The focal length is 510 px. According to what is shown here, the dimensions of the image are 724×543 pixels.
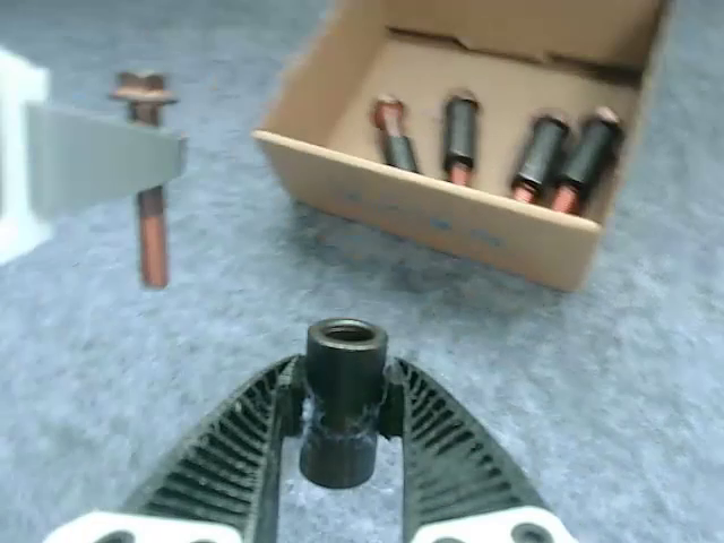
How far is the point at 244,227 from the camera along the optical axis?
274mm

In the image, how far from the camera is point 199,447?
8.9 centimetres

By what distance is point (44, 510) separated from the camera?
0.721ft

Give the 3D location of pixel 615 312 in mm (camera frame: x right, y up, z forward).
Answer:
(103, -17, 218)

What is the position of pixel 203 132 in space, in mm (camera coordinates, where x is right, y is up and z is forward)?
(-104, 85, 312)

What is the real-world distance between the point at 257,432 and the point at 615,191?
15.8cm

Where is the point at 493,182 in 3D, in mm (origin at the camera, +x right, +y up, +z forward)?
(60, 45, 256)

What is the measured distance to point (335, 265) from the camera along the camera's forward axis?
0.830 feet

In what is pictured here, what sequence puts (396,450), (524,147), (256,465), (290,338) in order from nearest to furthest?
(256,465) < (396,450) < (290,338) < (524,147)

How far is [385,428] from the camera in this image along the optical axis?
11.2 centimetres

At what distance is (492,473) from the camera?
87 millimetres

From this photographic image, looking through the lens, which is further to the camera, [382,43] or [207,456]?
[382,43]

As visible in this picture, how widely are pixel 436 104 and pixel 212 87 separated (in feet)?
0.485

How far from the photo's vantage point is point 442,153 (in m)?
0.255

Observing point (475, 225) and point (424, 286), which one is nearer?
point (475, 225)

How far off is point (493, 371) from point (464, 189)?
0.254 ft

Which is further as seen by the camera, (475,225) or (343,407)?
(475,225)

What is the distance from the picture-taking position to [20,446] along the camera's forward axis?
236 millimetres

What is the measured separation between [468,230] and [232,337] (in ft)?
0.399

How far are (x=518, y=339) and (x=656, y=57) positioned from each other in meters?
0.133

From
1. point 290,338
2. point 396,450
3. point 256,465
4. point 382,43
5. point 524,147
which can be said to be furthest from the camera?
point 382,43

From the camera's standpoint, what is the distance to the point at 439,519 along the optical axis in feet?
0.256
